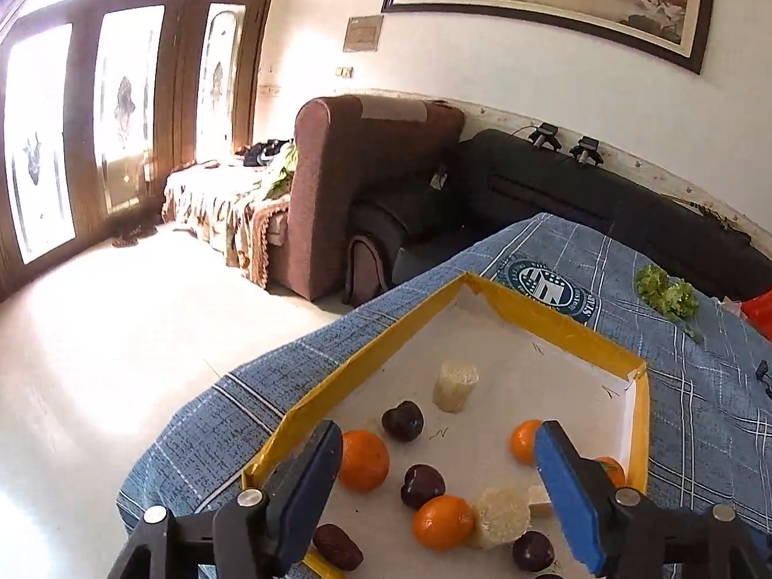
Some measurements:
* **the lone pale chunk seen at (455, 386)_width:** 1.1 inches
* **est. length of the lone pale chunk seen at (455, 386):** 1.6 inches
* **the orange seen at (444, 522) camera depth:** 6.8 inches
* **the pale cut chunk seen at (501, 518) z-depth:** 7.2 inches
